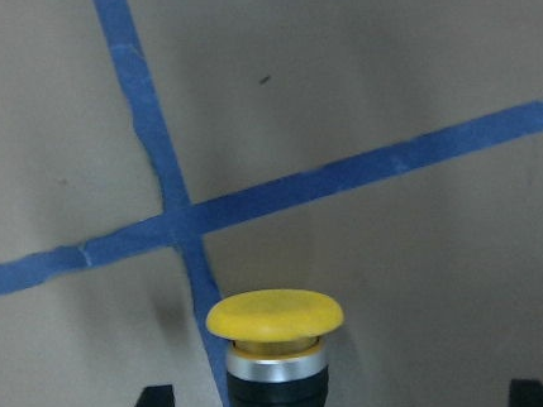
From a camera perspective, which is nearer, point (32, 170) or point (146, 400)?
point (146, 400)

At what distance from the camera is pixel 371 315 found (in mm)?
190

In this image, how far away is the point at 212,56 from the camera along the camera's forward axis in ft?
0.601

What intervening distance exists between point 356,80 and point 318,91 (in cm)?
1.3

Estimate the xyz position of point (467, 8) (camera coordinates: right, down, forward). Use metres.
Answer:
(0.062, -0.062, 0.183)

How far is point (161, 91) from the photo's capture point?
0.603ft

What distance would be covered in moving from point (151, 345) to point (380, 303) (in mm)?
75

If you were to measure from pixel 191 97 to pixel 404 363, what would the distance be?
110mm

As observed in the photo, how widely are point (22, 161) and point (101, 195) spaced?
1.05 inches

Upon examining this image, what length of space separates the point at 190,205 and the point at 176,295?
2.9 cm

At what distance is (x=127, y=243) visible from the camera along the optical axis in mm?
188

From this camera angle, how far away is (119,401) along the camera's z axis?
192mm

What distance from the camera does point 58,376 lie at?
19.1 cm

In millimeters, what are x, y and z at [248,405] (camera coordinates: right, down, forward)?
(-6, 55, 161)

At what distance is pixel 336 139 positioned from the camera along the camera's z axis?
18.6 centimetres

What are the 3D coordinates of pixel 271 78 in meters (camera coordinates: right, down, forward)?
(0.000, -0.039, 0.184)

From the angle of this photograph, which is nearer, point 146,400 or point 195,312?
point 146,400

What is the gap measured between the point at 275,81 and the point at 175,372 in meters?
0.098

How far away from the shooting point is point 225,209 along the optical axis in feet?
0.614

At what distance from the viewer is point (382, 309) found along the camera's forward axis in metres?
0.190
